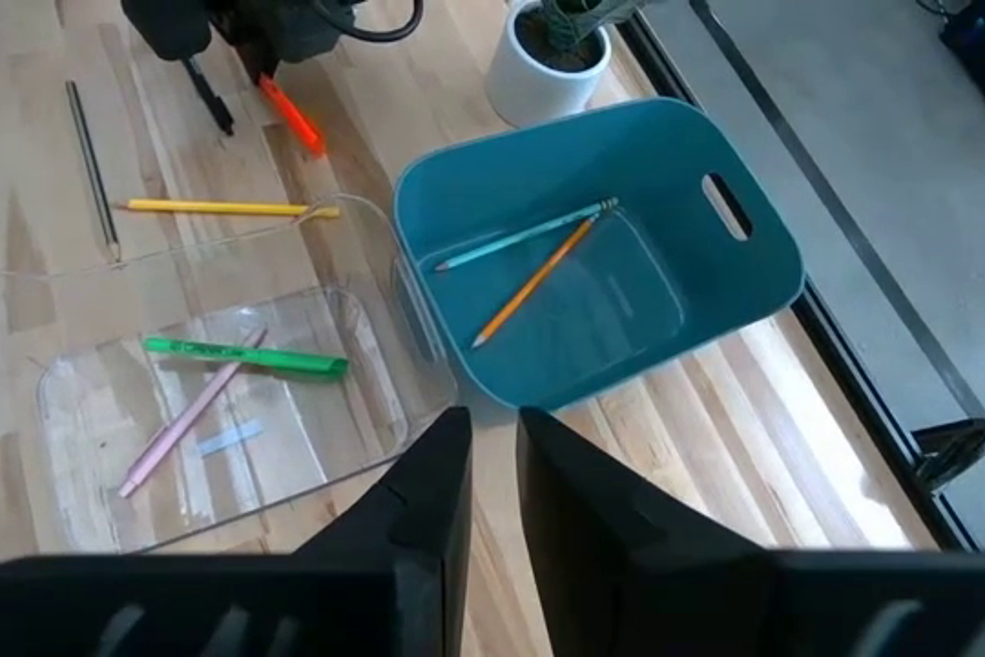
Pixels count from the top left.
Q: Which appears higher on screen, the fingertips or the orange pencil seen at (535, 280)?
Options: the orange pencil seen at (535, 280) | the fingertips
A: the orange pencil seen at (535, 280)
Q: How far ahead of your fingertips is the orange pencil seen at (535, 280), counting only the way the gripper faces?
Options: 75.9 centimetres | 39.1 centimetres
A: 39.1 centimetres
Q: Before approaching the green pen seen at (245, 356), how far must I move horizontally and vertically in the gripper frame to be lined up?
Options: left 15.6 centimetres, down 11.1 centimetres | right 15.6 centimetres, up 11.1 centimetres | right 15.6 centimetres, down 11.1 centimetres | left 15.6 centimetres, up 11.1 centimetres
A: left 15.6 centimetres, down 11.1 centimetres
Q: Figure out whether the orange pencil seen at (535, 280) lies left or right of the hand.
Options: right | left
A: right
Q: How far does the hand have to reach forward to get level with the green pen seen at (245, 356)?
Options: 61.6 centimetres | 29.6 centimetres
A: 29.6 centimetres
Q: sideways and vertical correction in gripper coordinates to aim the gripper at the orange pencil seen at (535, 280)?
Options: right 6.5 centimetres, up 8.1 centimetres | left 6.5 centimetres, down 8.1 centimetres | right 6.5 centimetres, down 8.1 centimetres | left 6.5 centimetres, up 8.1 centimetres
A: right 6.5 centimetres, down 8.1 centimetres
